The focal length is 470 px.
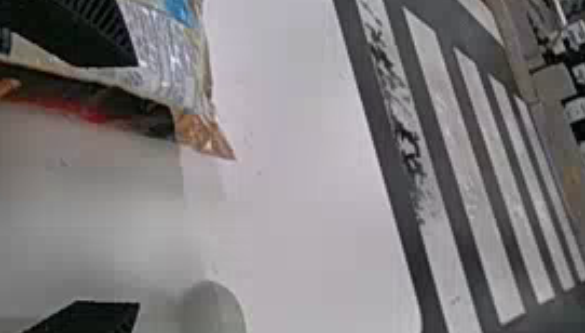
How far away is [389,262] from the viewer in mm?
503

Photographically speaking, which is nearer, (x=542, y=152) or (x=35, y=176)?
(x=35, y=176)

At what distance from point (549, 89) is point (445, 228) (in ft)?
14.62

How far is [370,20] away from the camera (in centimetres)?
281.6

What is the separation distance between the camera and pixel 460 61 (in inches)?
162.00

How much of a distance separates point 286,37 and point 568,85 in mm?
6592

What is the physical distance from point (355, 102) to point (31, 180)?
39.8 centimetres

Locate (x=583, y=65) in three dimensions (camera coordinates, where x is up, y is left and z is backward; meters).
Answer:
(1.701, -4.933, -7.829)

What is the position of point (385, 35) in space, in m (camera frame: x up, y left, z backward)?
(0.809, -0.576, -2.920)

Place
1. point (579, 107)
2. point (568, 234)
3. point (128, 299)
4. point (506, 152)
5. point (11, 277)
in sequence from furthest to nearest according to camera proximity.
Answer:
point (579, 107) → point (568, 234) → point (506, 152) → point (128, 299) → point (11, 277)

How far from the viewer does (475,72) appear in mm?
4387

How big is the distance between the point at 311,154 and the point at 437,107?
9.602 ft

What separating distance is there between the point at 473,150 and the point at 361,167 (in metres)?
3.24

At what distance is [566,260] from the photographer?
461.9 cm

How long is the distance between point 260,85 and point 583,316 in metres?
5.11

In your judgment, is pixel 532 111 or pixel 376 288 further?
pixel 532 111

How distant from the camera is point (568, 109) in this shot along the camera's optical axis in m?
8.01

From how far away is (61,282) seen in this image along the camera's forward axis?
24.9 cm

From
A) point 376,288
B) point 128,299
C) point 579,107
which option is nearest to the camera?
point 128,299

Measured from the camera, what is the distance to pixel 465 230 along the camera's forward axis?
110.71 inches

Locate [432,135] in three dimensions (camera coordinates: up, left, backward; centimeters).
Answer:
(19.6, -88.3, -293.9)

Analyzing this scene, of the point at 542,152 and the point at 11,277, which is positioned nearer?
the point at 11,277

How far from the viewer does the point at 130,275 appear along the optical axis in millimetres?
279
